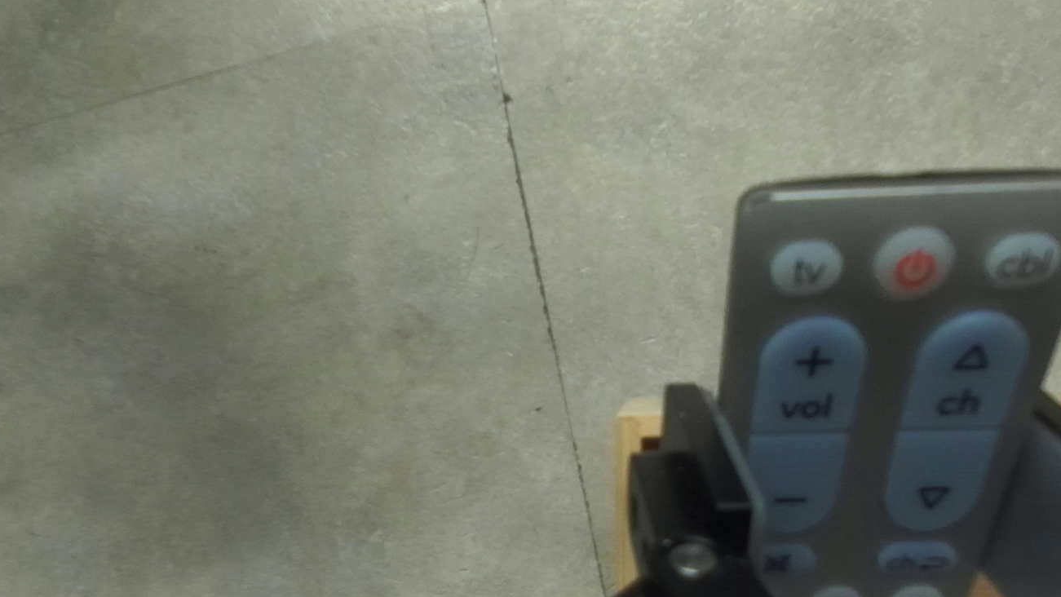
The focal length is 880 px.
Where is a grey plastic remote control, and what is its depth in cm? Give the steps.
Pixel: (902, 274)
Endpoints: (721, 375), (1034, 404)
Apparent size = √((1034 − 721)² + (404 − 375)²) = 314 px
True size ≈ 4.7 cm
Distance = focal length × true size ÷ apparent size = 880 × 4.7 ÷ 314 = 13.2 cm
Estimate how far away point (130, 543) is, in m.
0.400
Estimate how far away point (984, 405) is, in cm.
13.4
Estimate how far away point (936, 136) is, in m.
0.317
